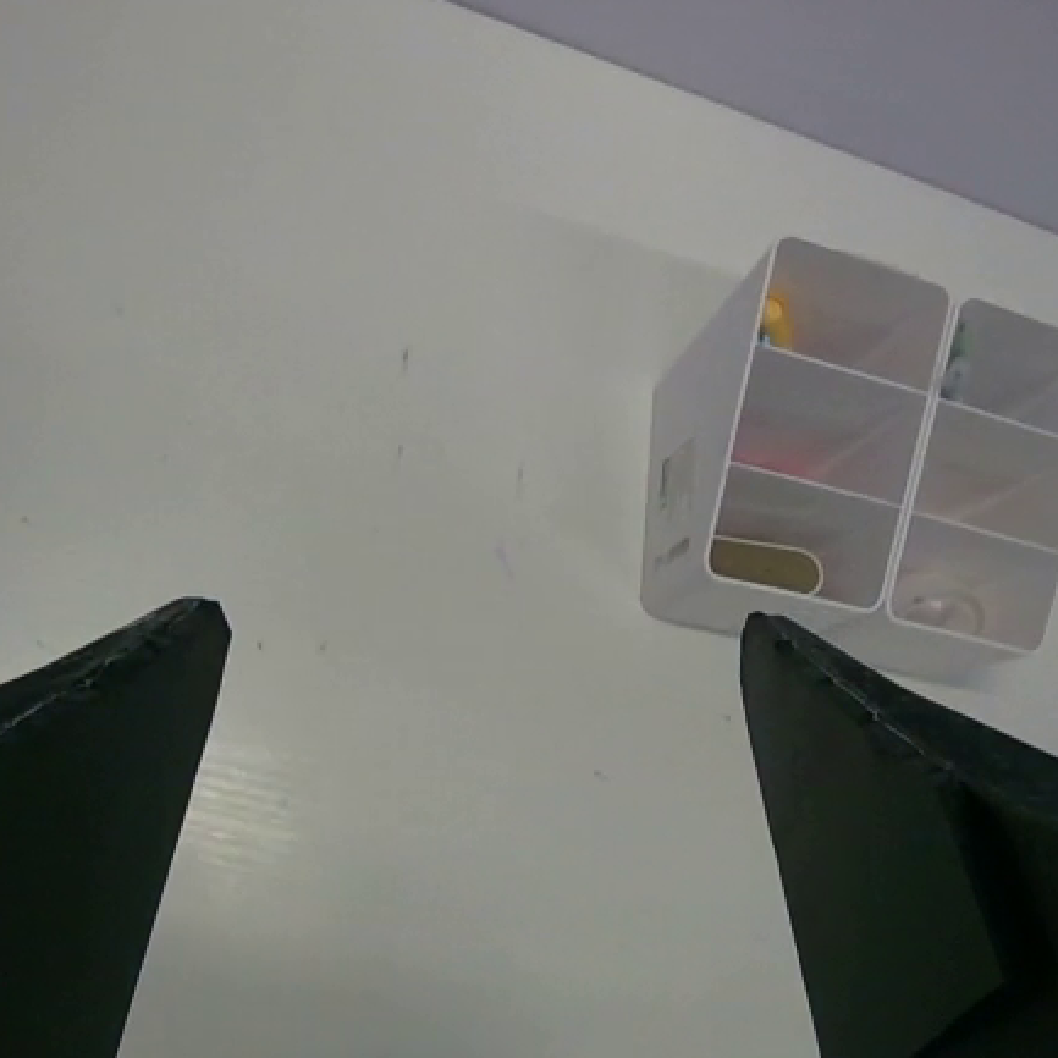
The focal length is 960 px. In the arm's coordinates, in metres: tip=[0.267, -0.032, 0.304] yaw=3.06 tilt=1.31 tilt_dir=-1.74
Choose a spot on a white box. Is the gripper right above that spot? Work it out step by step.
White box: at (902, 445)
Spot straight below the gripper: (282, 826)
Gap right in the picture ≈ 0.263 m
Gap up in the picture ≈ 0.174 m
Picture right, in the arm's axes = (cos(yaw), sin(yaw)) = (cos(3.06), sin(3.06)) = (-0.997, 0.082)
Picture up, in the arm's axes = (-sin(yaw), cos(yaw)) = (-0.082, -0.997)
Move = gap right × picture right + gap up × picture up = 0.263 × (-0.997, 0.082) + 0.174 × (-0.082, -0.997) = (-0.276, -0.152) m
Target = tip + move = (0.267, -0.032) + (-0.276, -0.152) = (-0.009, -0.184) m
Length of the move = √((-0.276)² + (-0.152)²) = 0.315 m
Lined up (within 0.02 m)? 0.315 ≥ 0.02, so no
